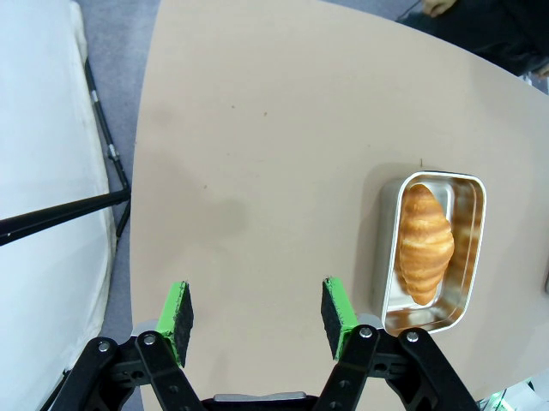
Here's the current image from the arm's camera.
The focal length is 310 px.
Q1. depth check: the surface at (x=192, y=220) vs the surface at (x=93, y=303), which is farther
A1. the surface at (x=93, y=303)

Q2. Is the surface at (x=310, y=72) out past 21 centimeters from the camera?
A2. yes

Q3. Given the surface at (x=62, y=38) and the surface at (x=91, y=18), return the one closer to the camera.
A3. the surface at (x=62, y=38)

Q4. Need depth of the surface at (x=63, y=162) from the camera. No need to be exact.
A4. 90 centimeters

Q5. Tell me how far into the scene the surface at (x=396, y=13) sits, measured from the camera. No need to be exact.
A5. 127 centimeters

